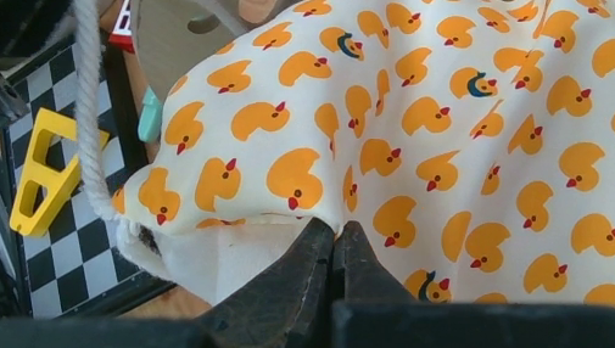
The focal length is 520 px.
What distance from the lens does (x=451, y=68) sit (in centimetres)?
18.5

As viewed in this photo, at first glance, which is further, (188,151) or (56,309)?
(56,309)

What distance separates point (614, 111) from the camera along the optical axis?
0.186 m

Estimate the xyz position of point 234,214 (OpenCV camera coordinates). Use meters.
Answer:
(-0.020, 0.011, 0.150)

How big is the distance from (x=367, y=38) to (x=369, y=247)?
88 mm

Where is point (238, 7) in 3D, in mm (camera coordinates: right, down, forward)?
(-39, -96, 306)

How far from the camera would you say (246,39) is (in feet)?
0.593

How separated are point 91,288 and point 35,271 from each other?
0.079 meters

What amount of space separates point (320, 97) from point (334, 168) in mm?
23

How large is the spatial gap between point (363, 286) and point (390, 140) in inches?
3.66

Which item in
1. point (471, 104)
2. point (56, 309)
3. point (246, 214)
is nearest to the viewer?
point (246, 214)

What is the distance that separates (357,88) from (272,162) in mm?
41

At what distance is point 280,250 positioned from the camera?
150mm

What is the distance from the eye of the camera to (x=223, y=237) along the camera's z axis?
160 millimetres

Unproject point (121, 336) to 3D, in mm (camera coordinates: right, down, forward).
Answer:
(-12, 11, 35)

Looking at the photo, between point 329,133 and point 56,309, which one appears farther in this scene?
point 56,309

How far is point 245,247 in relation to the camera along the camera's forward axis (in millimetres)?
158

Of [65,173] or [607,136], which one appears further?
[65,173]

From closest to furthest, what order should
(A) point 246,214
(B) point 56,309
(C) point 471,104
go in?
1. (A) point 246,214
2. (C) point 471,104
3. (B) point 56,309

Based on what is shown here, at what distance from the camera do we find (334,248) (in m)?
0.118

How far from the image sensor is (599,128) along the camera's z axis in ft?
0.612

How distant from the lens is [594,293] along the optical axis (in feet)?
0.601

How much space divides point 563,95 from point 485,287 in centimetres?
7.7
